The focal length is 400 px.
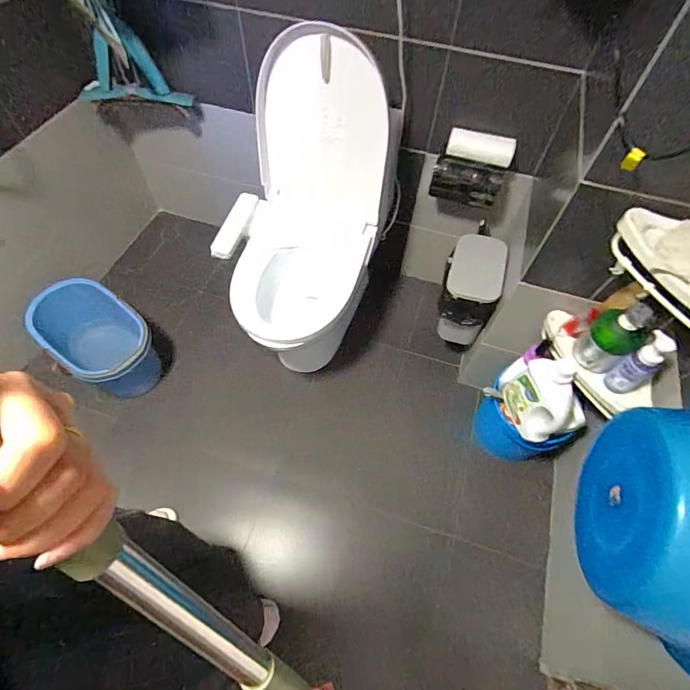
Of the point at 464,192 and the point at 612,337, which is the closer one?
the point at 612,337

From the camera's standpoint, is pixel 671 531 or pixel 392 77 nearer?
pixel 671 531

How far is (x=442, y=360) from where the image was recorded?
1.546 meters

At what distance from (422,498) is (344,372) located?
0.550 meters

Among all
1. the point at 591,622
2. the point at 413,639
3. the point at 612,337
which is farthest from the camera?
the point at 413,639

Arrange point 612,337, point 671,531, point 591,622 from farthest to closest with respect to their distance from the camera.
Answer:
1. point 591,622
2. point 612,337
3. point 671,531

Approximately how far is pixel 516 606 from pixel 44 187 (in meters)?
2.006

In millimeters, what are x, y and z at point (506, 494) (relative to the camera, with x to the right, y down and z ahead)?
(545, 507, 1369)

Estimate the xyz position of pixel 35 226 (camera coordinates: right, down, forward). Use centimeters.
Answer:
(-103.5, -39.7, 135.3)

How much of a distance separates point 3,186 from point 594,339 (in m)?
1.758

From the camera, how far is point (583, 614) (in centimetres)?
109.7

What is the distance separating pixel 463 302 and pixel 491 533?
77.0cm

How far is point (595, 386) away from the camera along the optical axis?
0.997 metres

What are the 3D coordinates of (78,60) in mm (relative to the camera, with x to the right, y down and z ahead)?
(-896, -956, 1363)

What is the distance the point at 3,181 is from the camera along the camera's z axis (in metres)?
1.261

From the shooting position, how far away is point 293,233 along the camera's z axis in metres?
1.346

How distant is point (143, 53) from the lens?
127.7 centimetres

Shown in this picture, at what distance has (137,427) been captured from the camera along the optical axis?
156.5 centimetres

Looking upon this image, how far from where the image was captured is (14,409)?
0.173m

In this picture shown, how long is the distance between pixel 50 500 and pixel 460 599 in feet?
4.521

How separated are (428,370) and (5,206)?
152.7 cm

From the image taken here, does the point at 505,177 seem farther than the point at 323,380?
No

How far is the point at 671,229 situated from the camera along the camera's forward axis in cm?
76.3
